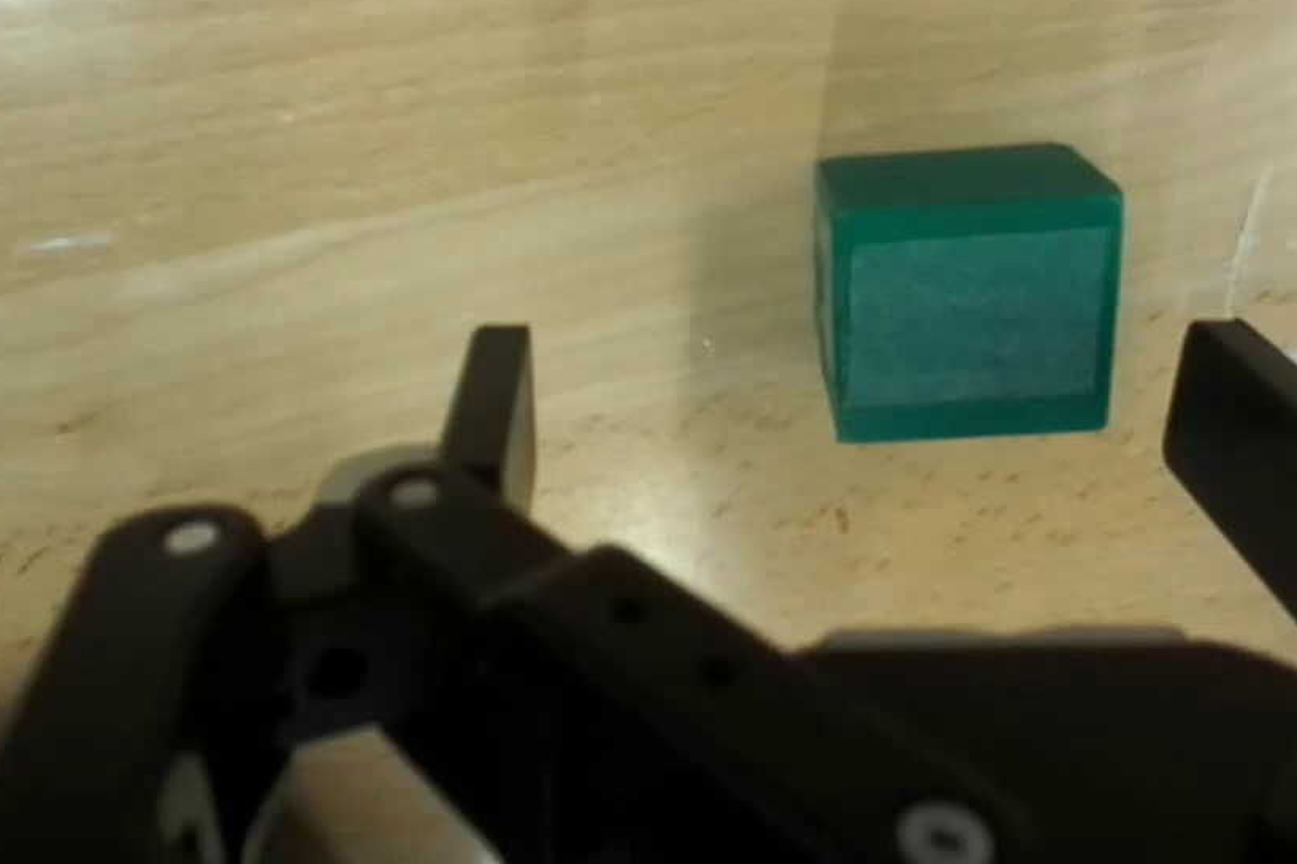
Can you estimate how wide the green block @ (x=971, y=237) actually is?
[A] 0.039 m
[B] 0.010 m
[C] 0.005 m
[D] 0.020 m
A
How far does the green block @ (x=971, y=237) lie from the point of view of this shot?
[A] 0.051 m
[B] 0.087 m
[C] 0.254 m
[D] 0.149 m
D
